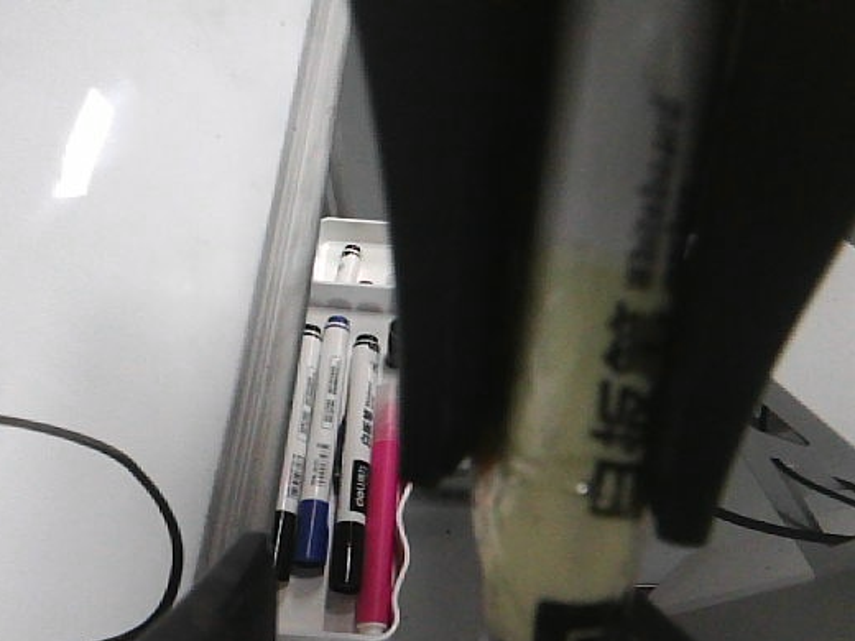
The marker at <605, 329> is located 2 inches from the end effector's fingertips.
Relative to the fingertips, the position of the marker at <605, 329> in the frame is higher.
